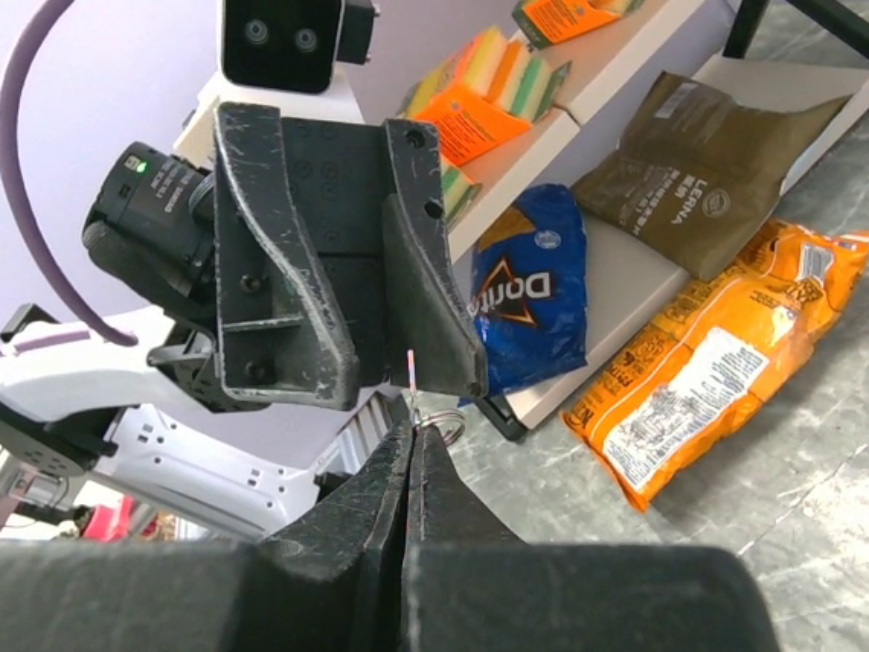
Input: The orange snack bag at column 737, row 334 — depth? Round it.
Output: Its depth is about 19 inches.
